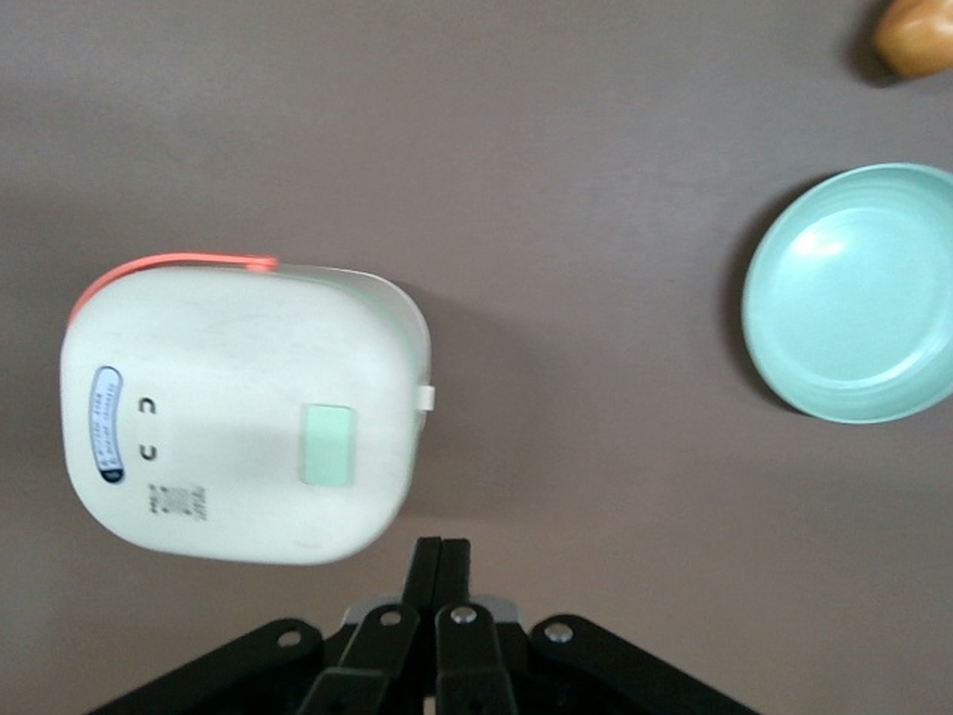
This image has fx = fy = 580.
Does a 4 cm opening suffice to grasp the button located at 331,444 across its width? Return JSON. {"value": true}
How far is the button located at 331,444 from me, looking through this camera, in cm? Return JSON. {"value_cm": 29.1}
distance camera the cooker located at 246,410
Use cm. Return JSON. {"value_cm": 28.6}
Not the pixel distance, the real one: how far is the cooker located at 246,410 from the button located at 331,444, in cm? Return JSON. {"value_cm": 4.5}
